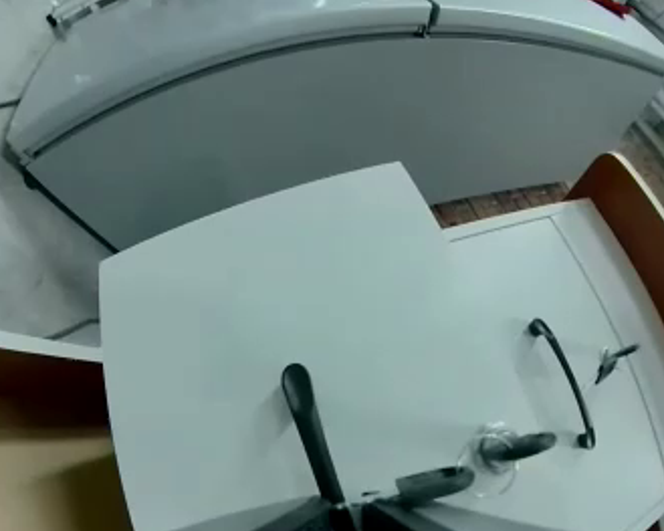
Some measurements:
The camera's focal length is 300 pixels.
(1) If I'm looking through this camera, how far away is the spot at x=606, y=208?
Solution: Approximately 27.4 cm.
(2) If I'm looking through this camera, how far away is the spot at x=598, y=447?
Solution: Approximately 16.5 cm.
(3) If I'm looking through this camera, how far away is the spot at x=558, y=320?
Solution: Approximately 22.3 cm.
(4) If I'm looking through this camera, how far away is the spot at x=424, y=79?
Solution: Approximately 51.3 cm.
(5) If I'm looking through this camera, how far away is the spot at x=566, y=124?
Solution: Approximately 68.8 cm.
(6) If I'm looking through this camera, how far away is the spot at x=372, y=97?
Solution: Approximately 52.2 cm.
